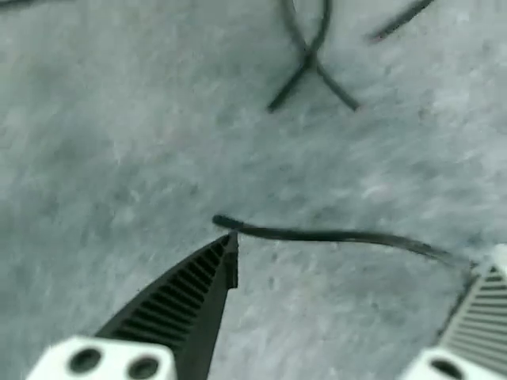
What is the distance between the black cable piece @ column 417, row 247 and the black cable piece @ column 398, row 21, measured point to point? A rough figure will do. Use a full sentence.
The distance separating the black cable piece @ column 417, row 247 and the black cable piece @ column 398, row 21 is roughly 106 mm.
